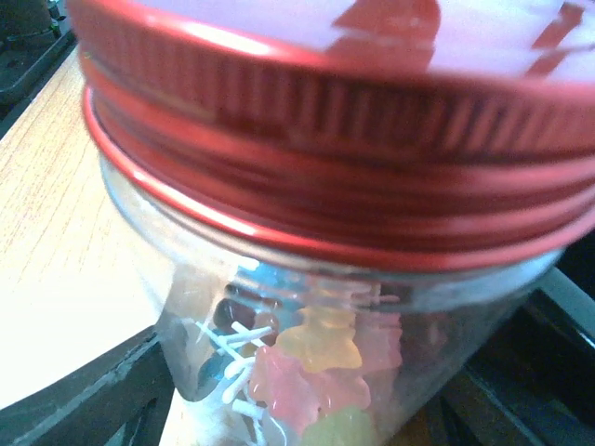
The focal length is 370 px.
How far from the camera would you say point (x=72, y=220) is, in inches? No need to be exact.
7 in

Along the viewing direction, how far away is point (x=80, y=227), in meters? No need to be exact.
0.17 m

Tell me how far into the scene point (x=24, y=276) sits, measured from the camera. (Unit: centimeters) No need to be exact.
15 cm

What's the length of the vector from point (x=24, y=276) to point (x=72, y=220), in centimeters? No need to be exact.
3 cm

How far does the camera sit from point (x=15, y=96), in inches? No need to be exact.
10 in

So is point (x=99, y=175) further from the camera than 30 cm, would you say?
no

